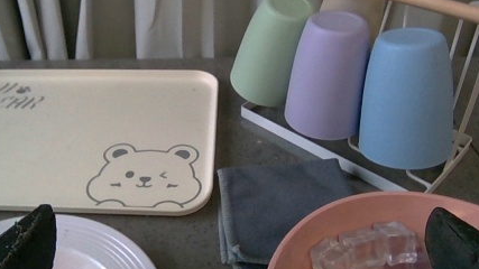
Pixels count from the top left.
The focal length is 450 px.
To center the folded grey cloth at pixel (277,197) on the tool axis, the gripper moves 5.9 centimeters to the right and 19.9 centimeters down.
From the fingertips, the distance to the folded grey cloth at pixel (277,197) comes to 32.1 centimeters.
